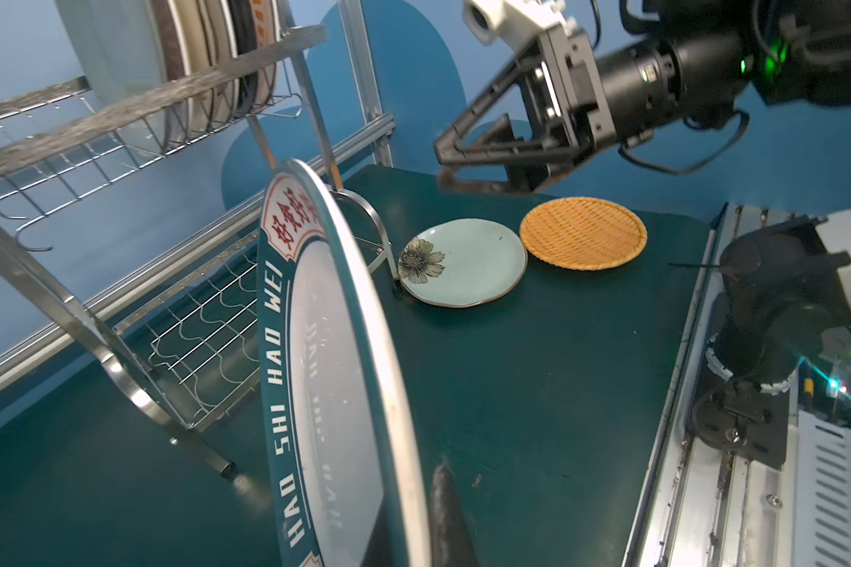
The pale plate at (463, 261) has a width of 19.8 cm.
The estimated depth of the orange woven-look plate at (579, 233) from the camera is 56.3 cm.
